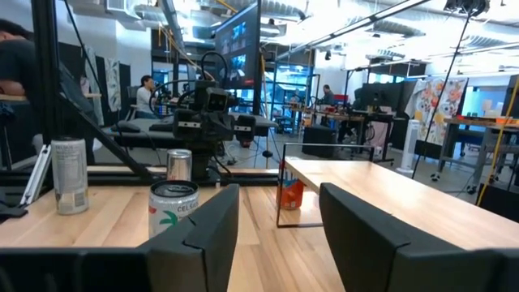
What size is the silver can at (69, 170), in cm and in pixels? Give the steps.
True span ≈ 15.6 cm
Edges: (67, 137), (72, 213)
Span in pixels = sqrt((72 - 67)^2 + (213 - 137)^2) = 76 px
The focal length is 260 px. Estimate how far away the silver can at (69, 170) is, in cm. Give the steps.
Distance = focal length * true span / span in pixels = 260 * 15.6 / 76 = 53.4 cm
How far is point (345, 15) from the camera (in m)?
4.36
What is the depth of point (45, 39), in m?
0.59
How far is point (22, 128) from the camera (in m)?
2.58
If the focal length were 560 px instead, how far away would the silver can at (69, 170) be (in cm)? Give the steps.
Distance = focal length * true span / span in pixels = 560 * 15.6 / 76 = 114.9 cm
